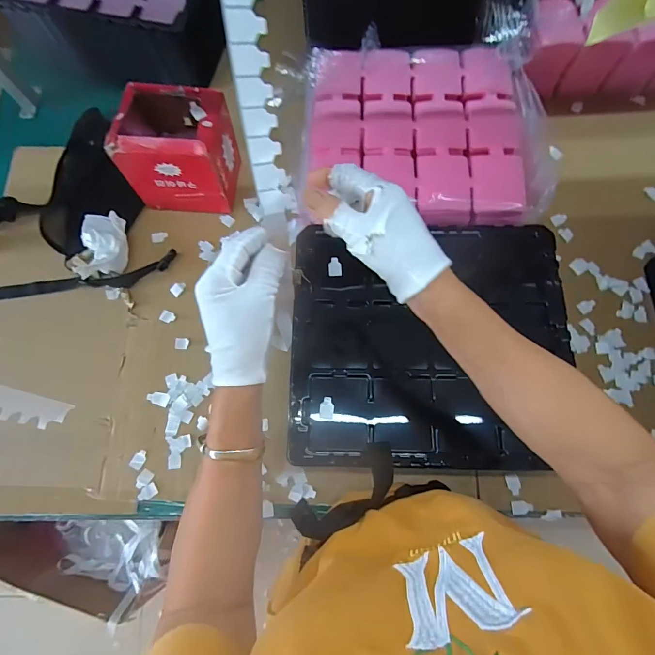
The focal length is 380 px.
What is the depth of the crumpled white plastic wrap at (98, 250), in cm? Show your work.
Edges: (96, 215), (96, 278)
True span ≈ 10.4 cm
Span in the image = 278 - 215 = 63 px
Distance from the camera = focal length · true span / span in the image = 380 · 10.4 / 63 = 62.7 cm
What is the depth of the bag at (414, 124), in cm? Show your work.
Edges: (301, 165), (557, 165)
True span ≈ 38.6 cm
Span in the image = 557 - 301 = 256 px
Distance from the camera = focal length · true span / span in the image = 380 · 38.6 / 256 = 57.3 cm
